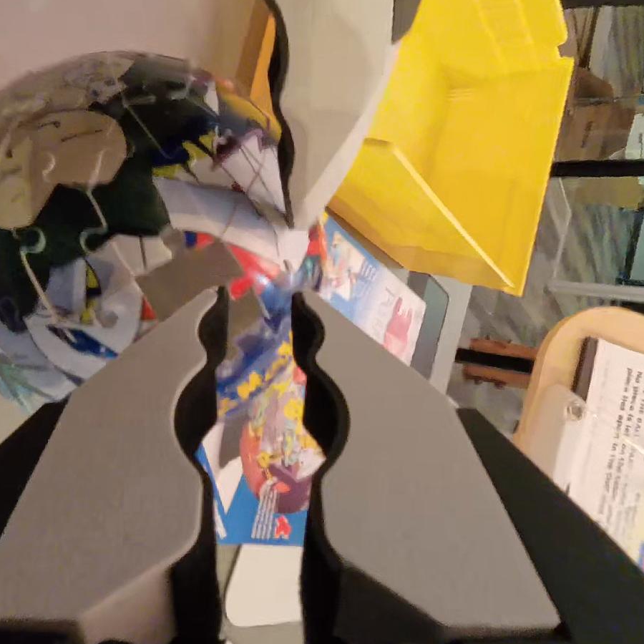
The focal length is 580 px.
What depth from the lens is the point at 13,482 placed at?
74 millimetres

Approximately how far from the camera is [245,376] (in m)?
0.165

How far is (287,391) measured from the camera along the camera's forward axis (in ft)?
1.058

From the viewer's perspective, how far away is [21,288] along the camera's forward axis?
13.7cm

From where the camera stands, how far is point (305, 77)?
0.121 m

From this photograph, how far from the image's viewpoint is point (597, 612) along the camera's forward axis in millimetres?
67

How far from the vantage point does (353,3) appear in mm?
113
